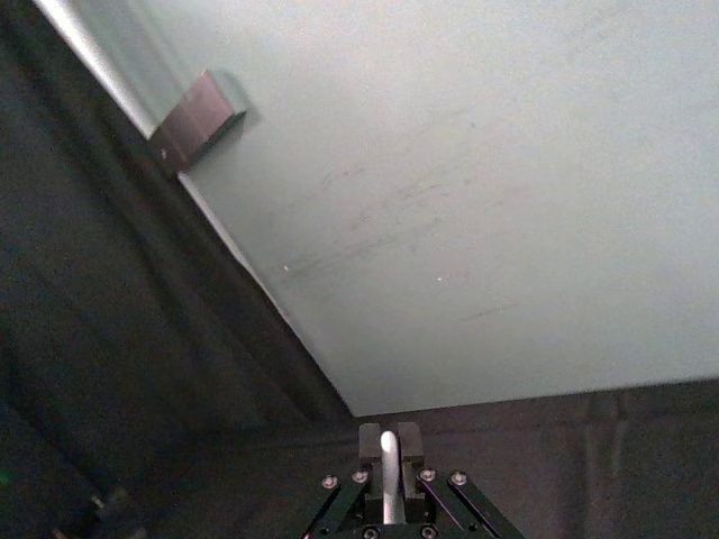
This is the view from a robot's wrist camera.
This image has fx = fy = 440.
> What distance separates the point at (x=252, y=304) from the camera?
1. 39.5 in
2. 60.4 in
1. 39.5 in
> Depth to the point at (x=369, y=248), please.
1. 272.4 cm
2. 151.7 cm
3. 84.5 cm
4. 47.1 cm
3. 84.5 cm
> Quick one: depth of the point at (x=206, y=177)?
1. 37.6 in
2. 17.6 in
1. 37.6 in
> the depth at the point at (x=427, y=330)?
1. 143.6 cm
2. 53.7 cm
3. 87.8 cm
3. 87.8 cm
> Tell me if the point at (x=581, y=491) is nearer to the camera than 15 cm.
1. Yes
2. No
2. No
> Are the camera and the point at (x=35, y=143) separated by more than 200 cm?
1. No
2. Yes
1. No
